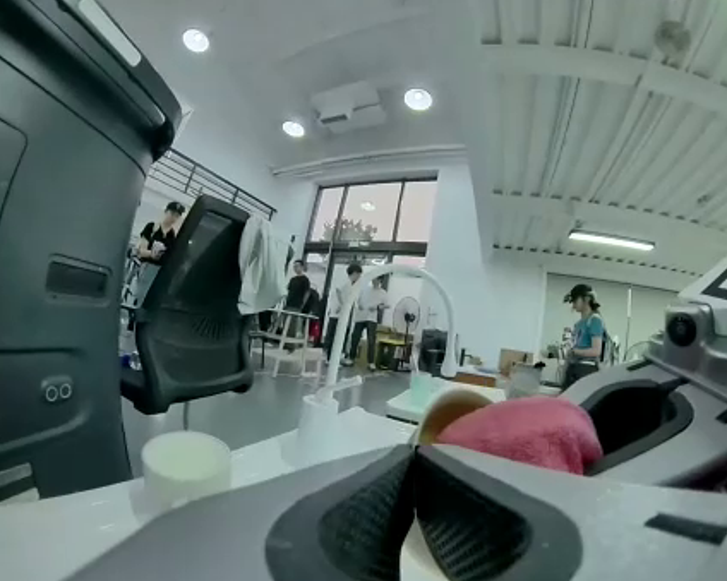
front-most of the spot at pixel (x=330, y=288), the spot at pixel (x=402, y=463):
The spot at pixel (x=402, y=463)
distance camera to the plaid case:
Not in frame
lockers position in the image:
Can't see any lockers
